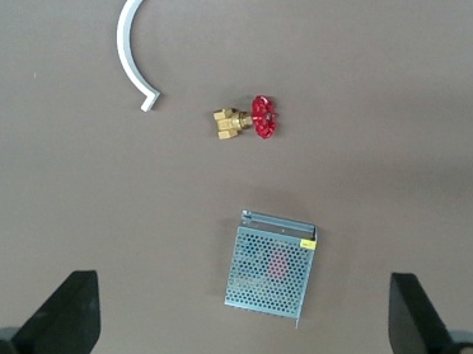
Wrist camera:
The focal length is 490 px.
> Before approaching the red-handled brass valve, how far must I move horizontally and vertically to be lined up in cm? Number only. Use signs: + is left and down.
[4.1, -1.6]
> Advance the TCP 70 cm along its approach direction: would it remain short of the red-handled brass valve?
No
